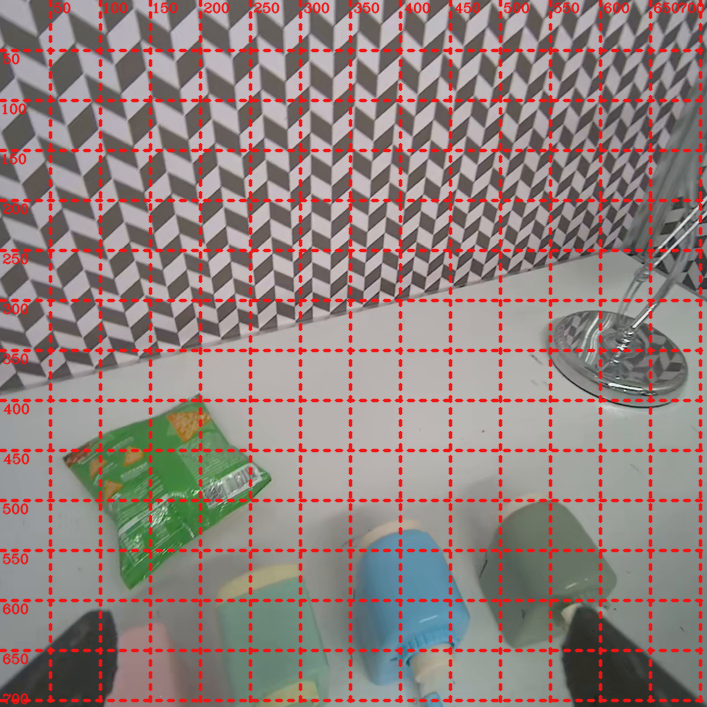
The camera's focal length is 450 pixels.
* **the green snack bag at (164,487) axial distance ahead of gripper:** 22 centimeters
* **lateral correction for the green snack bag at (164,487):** left
